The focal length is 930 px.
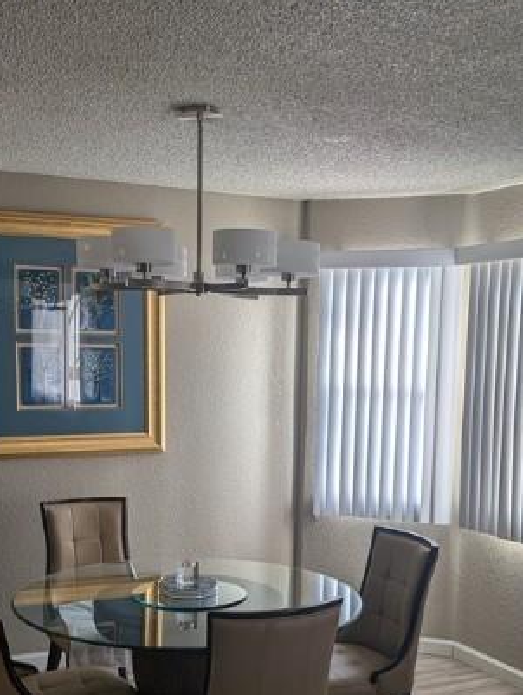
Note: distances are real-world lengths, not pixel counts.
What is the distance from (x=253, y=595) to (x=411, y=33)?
78.0 inches

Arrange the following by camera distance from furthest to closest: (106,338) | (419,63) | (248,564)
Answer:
(106,338) → (248,564) → (419,63)

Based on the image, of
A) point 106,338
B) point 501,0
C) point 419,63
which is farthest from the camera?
point 106,338

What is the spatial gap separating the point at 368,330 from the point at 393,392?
1.22 feet

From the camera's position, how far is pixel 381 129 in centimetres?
362

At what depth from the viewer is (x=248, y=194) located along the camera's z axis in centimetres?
518

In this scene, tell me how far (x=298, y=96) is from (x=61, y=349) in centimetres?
210

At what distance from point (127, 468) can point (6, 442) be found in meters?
0.66

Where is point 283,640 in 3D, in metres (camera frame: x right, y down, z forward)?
(0.06, 0.81, 2.50)

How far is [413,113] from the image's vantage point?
134 inches

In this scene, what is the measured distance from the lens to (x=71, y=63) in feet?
9.39

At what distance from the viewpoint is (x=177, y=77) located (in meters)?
2.99

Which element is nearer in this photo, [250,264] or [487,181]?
[250,264]

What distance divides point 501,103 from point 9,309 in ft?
8.34

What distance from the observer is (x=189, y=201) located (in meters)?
5.07

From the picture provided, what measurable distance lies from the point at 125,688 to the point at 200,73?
2.06m

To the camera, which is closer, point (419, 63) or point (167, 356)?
point (419, 63)

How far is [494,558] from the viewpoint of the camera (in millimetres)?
4767

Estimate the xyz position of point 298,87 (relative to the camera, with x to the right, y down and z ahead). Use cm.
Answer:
(12, -82, 308)

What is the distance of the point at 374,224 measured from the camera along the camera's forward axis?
5.20 m

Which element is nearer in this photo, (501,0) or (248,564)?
(501,0)

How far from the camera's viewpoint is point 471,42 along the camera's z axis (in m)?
2.64

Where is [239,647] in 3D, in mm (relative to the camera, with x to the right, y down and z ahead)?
(-59, 813, 2463)
